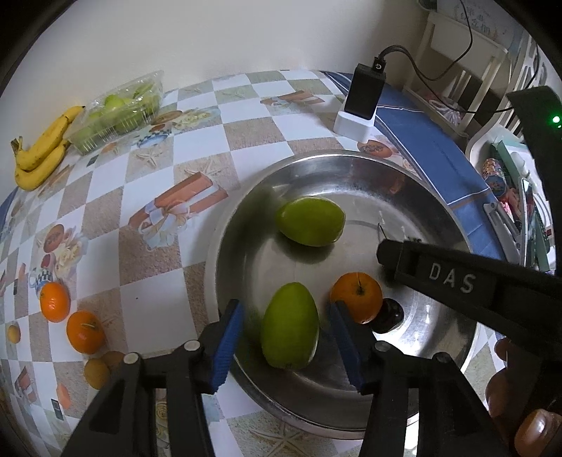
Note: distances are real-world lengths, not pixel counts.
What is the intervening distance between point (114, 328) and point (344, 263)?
20.6cm

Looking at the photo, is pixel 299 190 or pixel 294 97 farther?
pixel 294 97

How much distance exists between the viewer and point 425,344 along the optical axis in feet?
0.475

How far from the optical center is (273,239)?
17.4 cm

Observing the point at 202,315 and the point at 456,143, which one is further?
the point at 456,143

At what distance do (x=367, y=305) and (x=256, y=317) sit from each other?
0.076 meters

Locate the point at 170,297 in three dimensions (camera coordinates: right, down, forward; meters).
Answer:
(-0.090, 0.039, 0.150)

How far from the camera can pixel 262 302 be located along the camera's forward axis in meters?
0.152

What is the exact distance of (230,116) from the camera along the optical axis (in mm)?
249

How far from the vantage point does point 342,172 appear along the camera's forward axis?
0.193 metres

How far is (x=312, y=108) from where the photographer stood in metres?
0.273

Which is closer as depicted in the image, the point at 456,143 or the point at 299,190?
the point at 299,190

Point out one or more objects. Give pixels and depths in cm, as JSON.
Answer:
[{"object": "green fruit", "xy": [291, 327], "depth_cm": 11.5}, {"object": "metal bowl", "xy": [439, 211], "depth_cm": 17.5}, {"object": "worktop", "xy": [218, 116], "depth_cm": 24.9}]

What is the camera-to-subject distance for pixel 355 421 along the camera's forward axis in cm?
9.9

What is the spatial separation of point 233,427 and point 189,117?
358mm

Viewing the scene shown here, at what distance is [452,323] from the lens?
14.5 cm

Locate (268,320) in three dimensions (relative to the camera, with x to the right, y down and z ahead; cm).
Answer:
(-0.9, 4.3, 12.1)

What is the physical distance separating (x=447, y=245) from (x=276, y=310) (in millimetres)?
179
